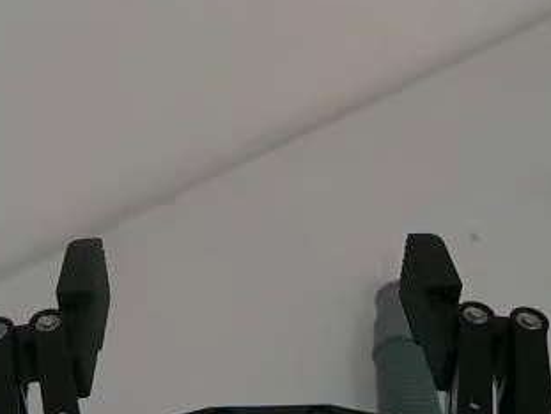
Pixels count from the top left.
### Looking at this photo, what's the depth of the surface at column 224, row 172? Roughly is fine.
43cm.

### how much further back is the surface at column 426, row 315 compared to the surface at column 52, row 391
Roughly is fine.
3cm.

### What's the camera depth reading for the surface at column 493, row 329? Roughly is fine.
14cm.

